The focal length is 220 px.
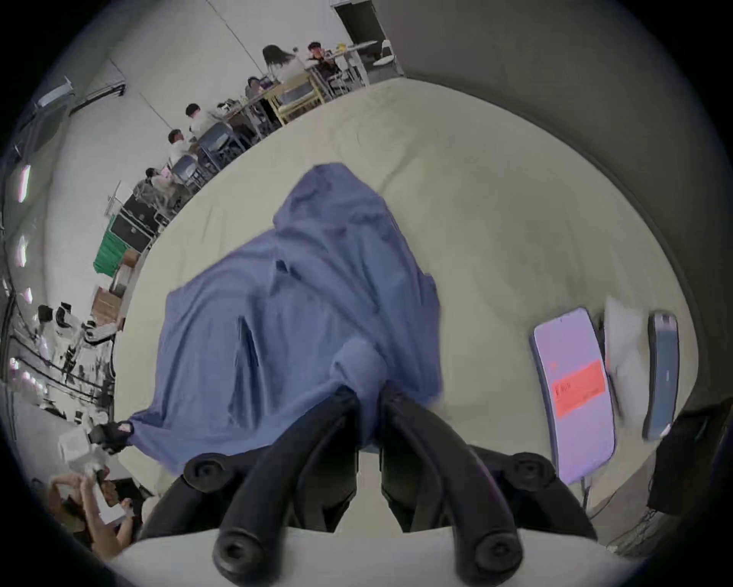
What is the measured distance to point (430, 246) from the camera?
259 mm

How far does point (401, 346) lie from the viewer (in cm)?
21.5

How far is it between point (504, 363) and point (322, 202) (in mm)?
346

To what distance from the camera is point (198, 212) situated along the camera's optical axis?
731 mm

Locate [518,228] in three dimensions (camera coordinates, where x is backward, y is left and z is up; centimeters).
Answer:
(-22.4, -19.2, 8.2)

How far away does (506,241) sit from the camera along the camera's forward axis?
0.733 ft

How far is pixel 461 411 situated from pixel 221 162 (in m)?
3.784

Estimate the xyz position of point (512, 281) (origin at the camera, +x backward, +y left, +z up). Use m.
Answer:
(-0.204, -0.160, 0.013)

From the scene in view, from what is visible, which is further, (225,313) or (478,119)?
(478,119)

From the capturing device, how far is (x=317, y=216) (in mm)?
324

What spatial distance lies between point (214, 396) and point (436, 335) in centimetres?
28.8

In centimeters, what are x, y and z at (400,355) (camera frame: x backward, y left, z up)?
(-21.2, -3.4, -6.2)

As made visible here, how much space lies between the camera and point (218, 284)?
14.06 inches

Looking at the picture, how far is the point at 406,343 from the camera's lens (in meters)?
0.216

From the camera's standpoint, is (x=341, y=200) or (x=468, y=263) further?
(x=341, y=200)

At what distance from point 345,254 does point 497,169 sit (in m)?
0.287

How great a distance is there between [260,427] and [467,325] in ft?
0.781

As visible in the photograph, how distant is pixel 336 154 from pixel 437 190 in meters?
0.292

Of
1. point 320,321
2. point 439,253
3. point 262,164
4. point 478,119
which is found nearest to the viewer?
point 320,321

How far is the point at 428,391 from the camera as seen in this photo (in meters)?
0.194

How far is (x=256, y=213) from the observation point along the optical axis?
0.462 metres

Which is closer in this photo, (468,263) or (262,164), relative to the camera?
(468,263)

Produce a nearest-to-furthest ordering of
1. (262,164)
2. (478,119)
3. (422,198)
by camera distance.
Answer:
1. (422,198)
2. (478,119)
3. (262,164)
